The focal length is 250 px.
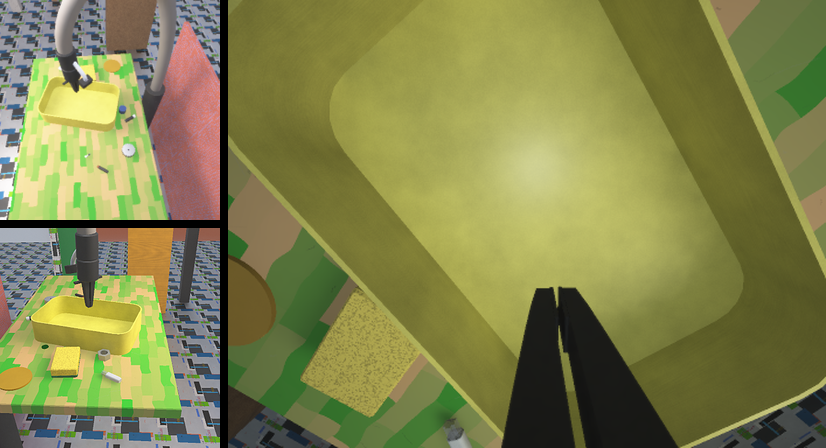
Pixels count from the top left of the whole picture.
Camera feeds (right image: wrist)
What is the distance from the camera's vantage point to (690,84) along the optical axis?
0.126 meters

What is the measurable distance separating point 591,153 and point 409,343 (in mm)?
191

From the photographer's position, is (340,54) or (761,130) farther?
(340,54)

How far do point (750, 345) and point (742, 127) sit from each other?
0.500 ft

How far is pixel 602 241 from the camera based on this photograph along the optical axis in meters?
0.190

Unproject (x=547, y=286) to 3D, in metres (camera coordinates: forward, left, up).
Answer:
(0.200, -0.016, -0.049)

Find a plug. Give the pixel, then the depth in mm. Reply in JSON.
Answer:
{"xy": [456, 434], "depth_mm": 234}

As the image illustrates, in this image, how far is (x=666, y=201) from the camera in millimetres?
181

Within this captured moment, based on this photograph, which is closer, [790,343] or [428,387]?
[790,343]

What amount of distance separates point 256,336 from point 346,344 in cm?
10.1

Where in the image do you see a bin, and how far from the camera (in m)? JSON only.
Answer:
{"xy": [542, 188], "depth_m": 0.181}

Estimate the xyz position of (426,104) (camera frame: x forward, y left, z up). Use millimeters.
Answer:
(169, 67, 80)

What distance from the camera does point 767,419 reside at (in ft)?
3.863

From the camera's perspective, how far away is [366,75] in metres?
0.165

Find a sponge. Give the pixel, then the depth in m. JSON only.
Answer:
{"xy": [360, 356], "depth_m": 0.192}

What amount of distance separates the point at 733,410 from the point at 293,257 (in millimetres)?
325

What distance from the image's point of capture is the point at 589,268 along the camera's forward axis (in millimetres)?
196

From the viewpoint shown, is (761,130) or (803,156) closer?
(761,130)

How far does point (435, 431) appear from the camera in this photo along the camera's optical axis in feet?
0.805

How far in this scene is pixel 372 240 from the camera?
0.499ft
